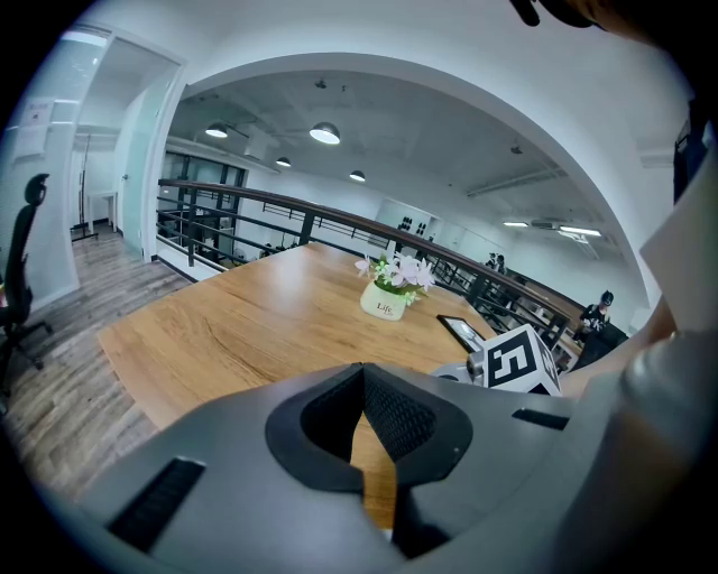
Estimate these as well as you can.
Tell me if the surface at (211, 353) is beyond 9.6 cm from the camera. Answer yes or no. yes
